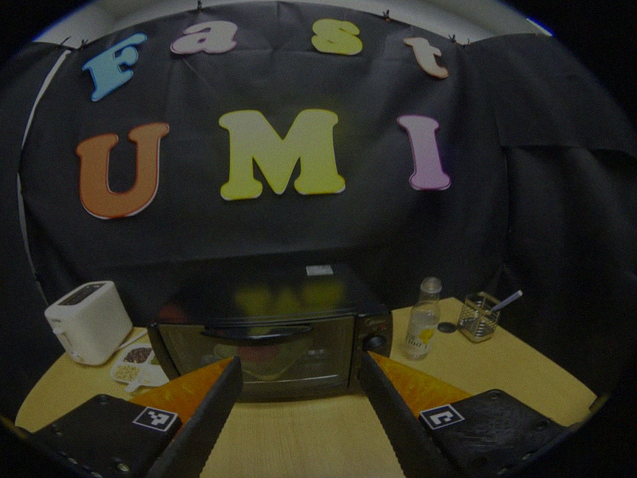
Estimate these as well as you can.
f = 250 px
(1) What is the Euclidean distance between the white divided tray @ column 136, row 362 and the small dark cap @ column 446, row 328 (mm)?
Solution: 663 millimetres.
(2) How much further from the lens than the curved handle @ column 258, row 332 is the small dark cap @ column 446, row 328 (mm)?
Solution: 229 millimetres.
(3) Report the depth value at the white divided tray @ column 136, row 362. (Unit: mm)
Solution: 326 millimetres.
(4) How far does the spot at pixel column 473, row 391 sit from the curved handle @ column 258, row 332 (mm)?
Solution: 369 millimetres.
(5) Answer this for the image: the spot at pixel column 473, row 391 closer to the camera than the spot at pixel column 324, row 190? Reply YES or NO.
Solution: YES.
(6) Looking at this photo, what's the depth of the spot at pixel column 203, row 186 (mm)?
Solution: 558 millimetres.
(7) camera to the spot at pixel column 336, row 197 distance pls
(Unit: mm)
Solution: 643 millimetres.
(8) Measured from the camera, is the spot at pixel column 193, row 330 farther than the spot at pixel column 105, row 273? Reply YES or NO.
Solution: NO.
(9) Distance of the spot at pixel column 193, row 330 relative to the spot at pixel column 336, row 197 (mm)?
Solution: 504 millimetres.
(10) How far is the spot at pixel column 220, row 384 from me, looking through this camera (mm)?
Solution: 97 millimetres.
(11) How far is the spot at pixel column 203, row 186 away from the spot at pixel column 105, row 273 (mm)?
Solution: 393 millimetres.
